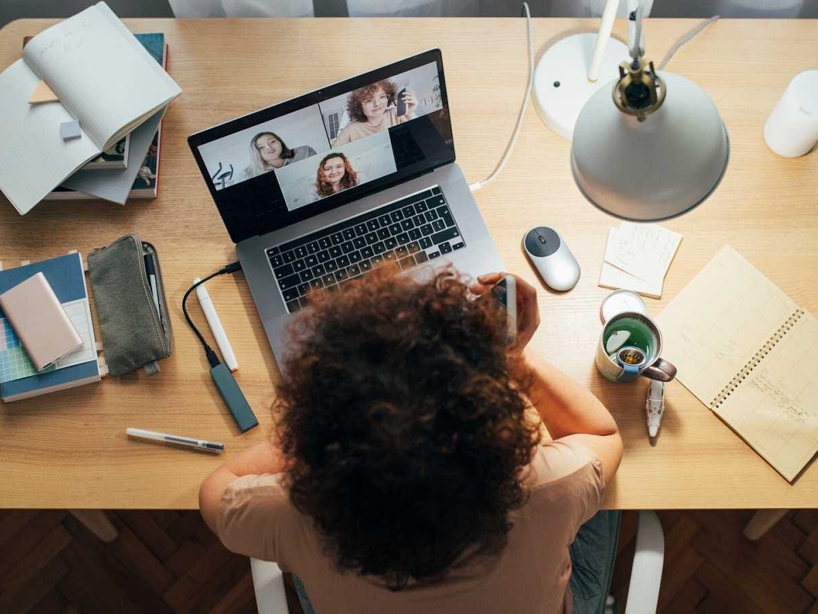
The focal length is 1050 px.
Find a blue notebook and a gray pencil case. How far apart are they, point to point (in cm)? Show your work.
Blue notebook: at (13, 352), depth ≈ 151.8 cm
Gray pencil case: at (129, 306), depth ≈ 153.1 cm
Offset across the image ≈ 17.7 cm
Depth offset = 153.1 - 151.8 = 1.3 cm
Total distance = sqrt(offset across the image^2 + depth offset^2) = sqrt(17.7^2 + 1.3^2) = 17.7 cm
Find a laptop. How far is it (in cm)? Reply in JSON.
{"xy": [343, 189], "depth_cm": 155.6}
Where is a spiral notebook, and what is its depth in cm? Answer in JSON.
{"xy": [763, 361], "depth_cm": 152.8}
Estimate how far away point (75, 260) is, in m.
1.559
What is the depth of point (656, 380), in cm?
148.9
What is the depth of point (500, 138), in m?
1.639
